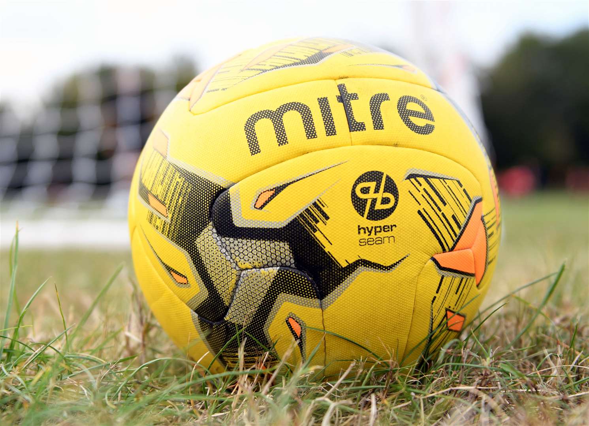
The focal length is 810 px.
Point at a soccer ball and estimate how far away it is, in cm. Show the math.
Position in the image: (314, 211)
Edges: (129, 211), (497, 208)
Apparent span = sqrt((497 - 129)**2 + (211 - 208)**2) = 368 px
Real span ~ 22.0 cm
Distance = focal length * real span / apparent span = 810 * 22.0 / 368 = 48.4 cm
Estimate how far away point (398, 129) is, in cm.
48.8
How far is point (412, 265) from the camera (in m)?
0.480
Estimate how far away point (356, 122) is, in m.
0.481
